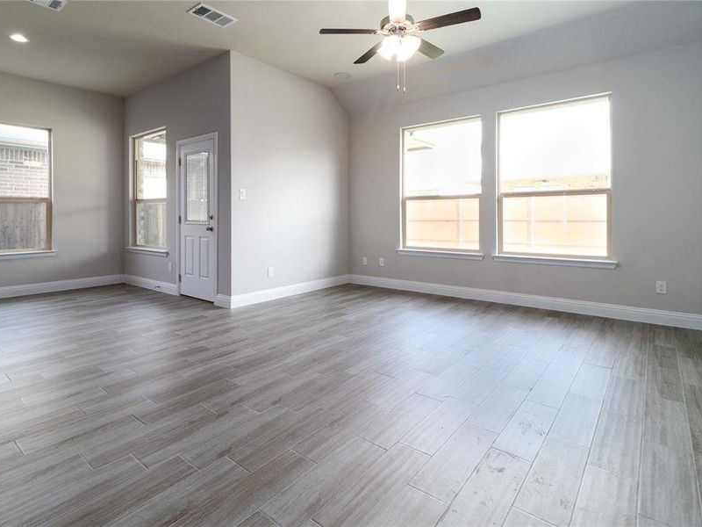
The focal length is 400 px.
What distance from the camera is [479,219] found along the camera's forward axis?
5.26 meters

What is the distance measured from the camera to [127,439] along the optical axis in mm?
1871

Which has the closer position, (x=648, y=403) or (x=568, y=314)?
(x=648, y=403)

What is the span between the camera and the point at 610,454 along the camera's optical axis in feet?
5.94

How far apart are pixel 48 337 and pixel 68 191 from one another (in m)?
3.27

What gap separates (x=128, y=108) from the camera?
6208 mm

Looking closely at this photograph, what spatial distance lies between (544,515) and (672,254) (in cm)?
373

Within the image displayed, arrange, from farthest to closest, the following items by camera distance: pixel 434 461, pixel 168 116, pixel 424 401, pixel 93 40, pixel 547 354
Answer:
pixel 168 116
pixel 93 40
pixel 547 354
pixel 424 401
pixel 434 461

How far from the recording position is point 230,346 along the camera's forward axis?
10.8 feet

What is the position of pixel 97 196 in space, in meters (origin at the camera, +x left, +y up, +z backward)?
(3.93, 1.04, -6.12)

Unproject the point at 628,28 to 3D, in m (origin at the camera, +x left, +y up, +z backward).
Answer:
(-2.62, 2.22, -3.86)

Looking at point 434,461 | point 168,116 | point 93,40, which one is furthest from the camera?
point 168,116

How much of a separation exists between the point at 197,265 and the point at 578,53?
4.98 meters

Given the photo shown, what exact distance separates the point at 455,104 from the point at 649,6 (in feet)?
6.98

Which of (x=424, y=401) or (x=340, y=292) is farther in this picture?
(x=340, y=292)

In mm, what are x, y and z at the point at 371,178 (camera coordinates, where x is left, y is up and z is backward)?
(-315, 1314, -6249)

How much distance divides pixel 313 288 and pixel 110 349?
3065 mm

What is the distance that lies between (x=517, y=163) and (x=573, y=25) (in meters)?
1.49

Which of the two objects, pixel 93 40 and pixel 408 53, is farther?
pixel 93 40

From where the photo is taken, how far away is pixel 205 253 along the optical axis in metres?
5.03

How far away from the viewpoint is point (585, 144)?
178 inches

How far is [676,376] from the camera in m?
2.72

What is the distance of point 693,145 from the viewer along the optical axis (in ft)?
12.8
